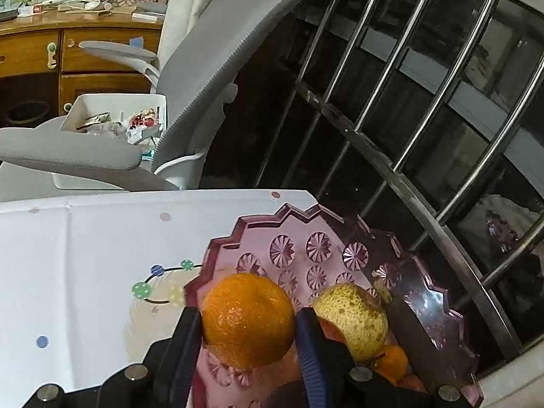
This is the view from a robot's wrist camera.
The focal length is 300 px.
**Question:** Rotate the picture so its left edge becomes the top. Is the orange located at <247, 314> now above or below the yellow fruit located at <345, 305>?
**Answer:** above

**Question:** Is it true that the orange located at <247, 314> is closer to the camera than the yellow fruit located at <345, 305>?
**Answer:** yes

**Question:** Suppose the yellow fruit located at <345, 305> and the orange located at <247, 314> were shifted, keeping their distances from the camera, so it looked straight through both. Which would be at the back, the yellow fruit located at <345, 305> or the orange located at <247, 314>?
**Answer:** the yellow fruit

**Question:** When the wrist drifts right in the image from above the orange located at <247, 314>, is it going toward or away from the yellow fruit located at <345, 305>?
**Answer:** toward

